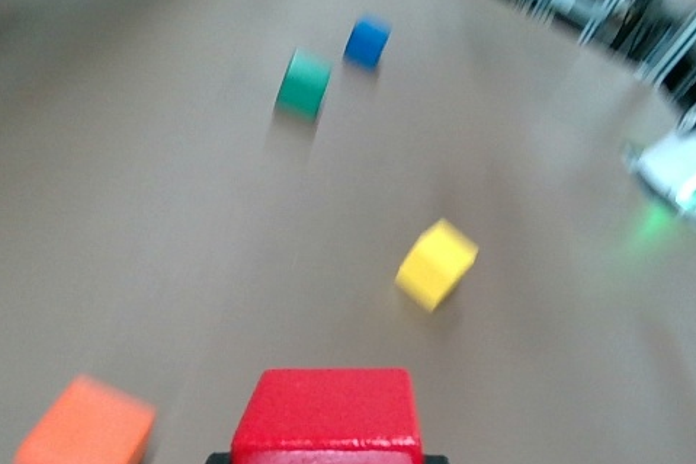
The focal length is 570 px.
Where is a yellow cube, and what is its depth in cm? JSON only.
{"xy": [436, 265], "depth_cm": 52.6}
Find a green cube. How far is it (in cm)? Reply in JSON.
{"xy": [304, 83], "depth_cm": 65.8}
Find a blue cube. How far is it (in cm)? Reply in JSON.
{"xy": [365, 41], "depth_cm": 83.6}
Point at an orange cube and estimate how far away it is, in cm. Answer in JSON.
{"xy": [83, 447], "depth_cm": 29.4}
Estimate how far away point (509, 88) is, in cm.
106.3
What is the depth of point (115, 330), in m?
0.398
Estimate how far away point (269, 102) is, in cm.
68.2
